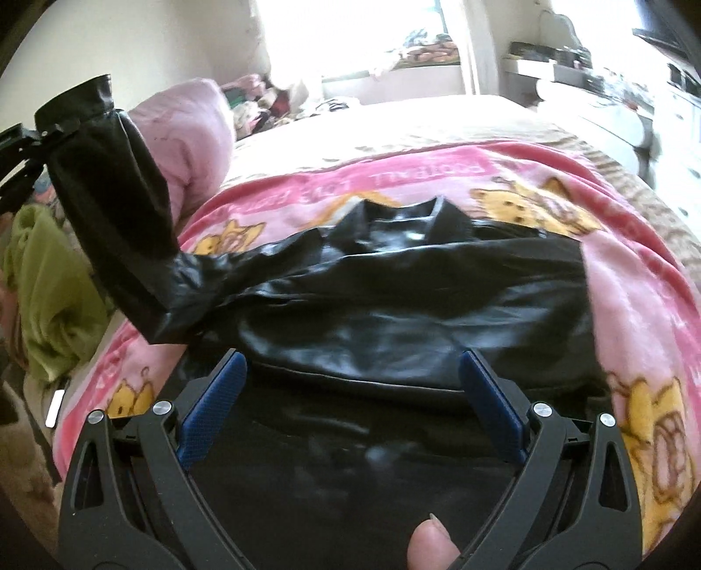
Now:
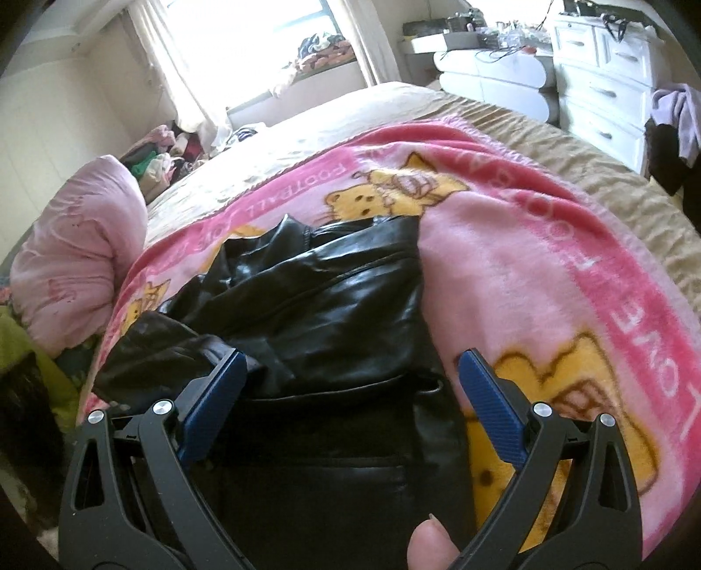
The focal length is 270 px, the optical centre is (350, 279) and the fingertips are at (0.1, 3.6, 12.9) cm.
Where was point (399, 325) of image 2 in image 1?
[580, 337]
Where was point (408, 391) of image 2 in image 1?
[584, 397]
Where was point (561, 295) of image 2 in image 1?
[666, 343]
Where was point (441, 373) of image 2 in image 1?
[608, 385]
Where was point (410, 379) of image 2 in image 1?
[589, 387]
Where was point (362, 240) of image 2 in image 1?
[545, 248]
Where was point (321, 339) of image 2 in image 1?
[512, 333]
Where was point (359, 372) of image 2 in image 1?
[548, 372]
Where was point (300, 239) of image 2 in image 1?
[461, 224]
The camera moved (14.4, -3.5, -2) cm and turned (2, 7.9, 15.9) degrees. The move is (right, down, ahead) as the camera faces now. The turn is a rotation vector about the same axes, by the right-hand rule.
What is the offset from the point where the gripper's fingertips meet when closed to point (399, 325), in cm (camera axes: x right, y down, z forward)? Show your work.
In image 1: (580, 337)
Lens distortion: too large to triangulate
Estimated depth ≈ 21.5 cm
Right of the camera ≈ 4.0 cm
Down from the camera ≈ 3.8 cm
From the fingertips = (right, down, depth) - fingertips = (4.0, 3.8, 21.5) - (0.1, 3.6, 12.9) = (3.9, 0.2, 8.6) cm
Would closing now pinch that exact spot? no
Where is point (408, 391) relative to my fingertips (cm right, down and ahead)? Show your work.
In image 1: (584, 397)
Lens distortion: too large to triangulate
Estimated depth ≈ 18.4 cm
Right of the camera ≈ 4.4 cm
Down from the camera ≈ 8.3 cm
From the fingertips = (right, down, depth) - fingertips = (4.4, 8.3, 18.4) - (0.1, 3.6, 12.9) = (4.3, 4.7, 5.5) cm
Would closing now pinch that exact spot? no
